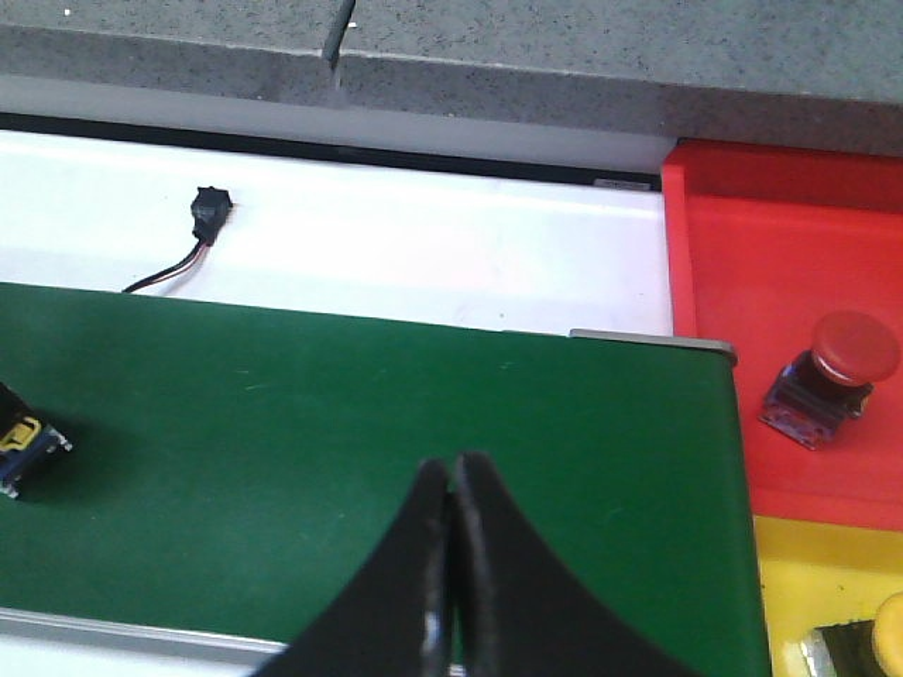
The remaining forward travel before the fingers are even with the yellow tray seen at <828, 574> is 0.179 m.
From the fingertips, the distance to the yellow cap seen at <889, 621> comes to 0.228 m.
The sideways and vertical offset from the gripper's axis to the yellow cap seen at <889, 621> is 0.160 m to the right and 0.123 m down.
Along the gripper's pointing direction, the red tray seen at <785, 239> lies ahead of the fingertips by 0.355 m.
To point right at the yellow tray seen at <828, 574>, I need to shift 0.181 m to the right and 0.163 m down.
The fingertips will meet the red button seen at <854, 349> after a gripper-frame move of 0.183 m to the right, 0.054 m down and 0.202 m forward.
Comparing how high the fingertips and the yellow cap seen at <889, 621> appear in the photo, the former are higher.
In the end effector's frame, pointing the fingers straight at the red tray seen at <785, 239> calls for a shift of 0.217 m to the right and 0.039 m down.
